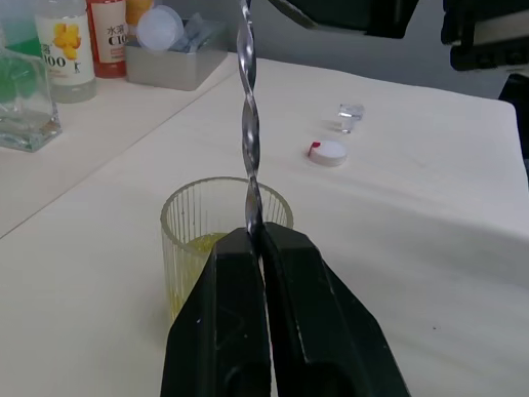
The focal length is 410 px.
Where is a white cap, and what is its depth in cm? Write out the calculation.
Position in the image: (327, 153)
Endpoints: (308, 153), (346, 153)
Size in pixels = 346 - 308 = 38 px
True size ≈ 4.0 cm
Depth = focal length · true size / size in pixels = 410 · 4.0 / 38 = 43.2 cm
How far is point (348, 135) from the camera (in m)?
0.480
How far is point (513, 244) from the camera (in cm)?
33.3
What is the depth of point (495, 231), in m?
0.347
